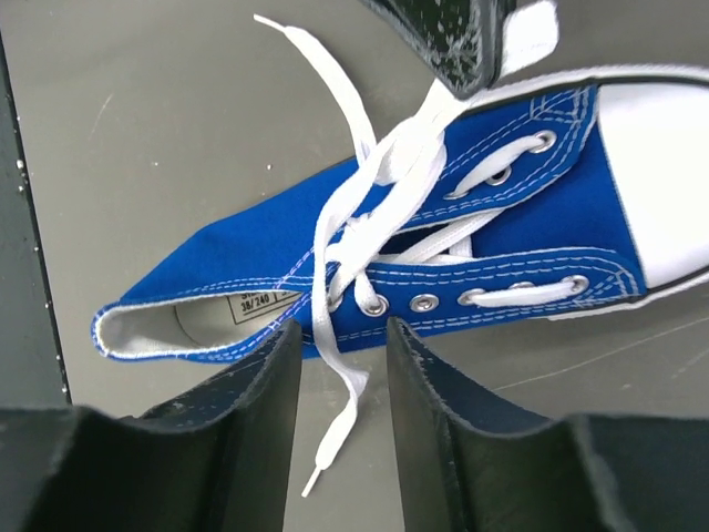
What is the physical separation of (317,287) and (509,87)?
0.348 ft

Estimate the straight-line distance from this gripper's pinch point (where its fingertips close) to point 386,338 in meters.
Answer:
0.016

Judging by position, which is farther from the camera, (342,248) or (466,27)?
(342,248)

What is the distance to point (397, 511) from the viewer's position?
216 millimetres

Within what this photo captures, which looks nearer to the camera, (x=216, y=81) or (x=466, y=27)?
(x=466, y=27)

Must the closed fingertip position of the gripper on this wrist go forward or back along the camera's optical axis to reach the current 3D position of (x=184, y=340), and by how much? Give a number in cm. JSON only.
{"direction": "forward", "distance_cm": 4.9}

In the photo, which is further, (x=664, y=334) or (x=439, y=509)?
(x=664, y=334)

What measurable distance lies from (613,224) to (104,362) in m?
0.284

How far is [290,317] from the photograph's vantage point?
0.467 feet

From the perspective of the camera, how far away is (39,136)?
0.273m

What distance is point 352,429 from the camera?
0.724 ft

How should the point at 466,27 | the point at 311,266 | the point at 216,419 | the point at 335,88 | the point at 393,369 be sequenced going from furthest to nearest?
the point at 335,88 > the point at 311,266 > the point at 393,369 > the point at 466,27 > the point at 216,419

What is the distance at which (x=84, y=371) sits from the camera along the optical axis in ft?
0.907

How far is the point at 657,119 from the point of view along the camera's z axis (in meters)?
0.137

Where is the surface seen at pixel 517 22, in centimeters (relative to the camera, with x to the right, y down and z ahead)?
(3.8, -5.8, 10.0)

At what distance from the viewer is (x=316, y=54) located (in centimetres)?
20.7

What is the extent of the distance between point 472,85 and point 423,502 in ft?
0.317

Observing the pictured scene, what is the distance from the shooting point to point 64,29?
26.0 cm

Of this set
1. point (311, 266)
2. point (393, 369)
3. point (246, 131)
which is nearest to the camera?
point (393, 369)

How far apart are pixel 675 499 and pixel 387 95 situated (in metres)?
0.197

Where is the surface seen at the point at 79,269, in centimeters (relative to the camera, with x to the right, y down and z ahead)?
(-17.4, 0.0, 27.1)

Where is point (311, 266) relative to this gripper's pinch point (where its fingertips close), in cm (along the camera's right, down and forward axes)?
(-1.3, -2.1, 1.9)

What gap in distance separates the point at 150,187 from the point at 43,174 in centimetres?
8.6

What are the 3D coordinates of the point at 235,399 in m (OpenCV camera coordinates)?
(-0.022, 0.024, 0.081)

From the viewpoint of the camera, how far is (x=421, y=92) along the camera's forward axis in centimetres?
19.6

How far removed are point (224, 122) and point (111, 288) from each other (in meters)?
0.125

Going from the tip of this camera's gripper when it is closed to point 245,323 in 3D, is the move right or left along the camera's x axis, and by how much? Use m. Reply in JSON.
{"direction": "left", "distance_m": 0.050}
